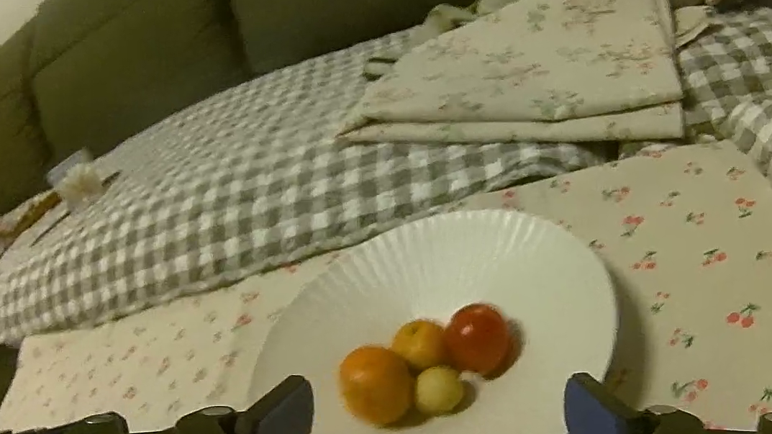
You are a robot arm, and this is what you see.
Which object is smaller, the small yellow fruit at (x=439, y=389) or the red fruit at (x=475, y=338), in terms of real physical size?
The small yellow fruit.
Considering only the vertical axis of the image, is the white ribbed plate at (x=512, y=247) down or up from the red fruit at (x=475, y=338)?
Up.
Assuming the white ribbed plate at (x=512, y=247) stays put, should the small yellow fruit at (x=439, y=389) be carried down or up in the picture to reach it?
Up.
